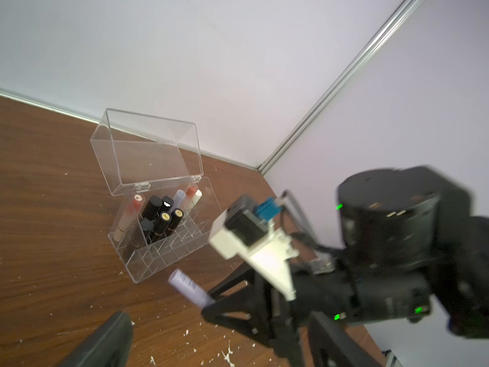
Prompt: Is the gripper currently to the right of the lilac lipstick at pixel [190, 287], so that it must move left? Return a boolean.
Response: True

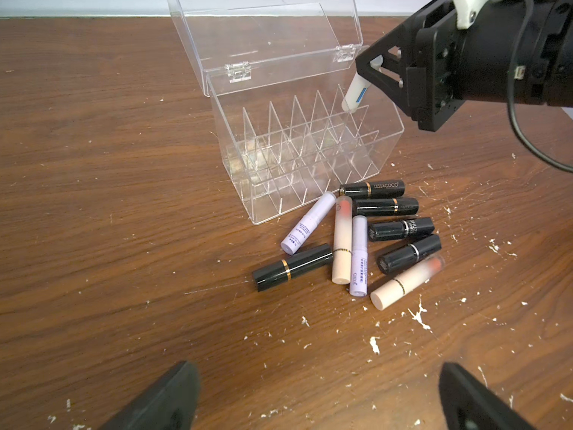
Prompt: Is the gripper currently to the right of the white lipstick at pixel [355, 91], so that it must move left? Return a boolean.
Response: False

